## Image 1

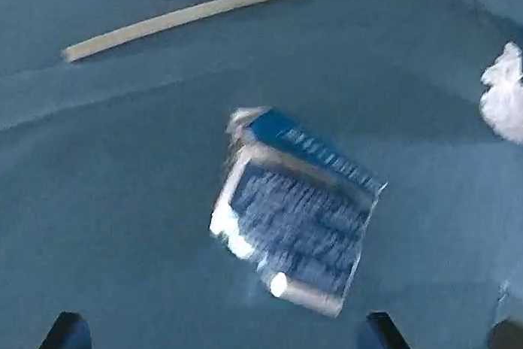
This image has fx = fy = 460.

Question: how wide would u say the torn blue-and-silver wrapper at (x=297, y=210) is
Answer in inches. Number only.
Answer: 2.6

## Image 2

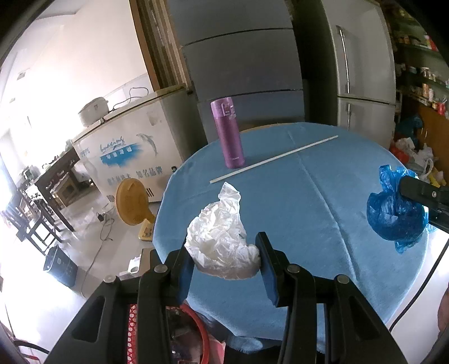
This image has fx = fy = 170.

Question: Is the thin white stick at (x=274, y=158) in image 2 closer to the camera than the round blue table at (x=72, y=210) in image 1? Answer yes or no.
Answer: no

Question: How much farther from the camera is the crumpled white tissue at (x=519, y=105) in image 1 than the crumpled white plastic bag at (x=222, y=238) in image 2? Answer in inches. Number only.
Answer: 5.2

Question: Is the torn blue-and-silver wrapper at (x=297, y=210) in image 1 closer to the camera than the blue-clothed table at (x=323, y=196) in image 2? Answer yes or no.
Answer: yes

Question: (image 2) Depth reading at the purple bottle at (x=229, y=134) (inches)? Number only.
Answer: 19.0

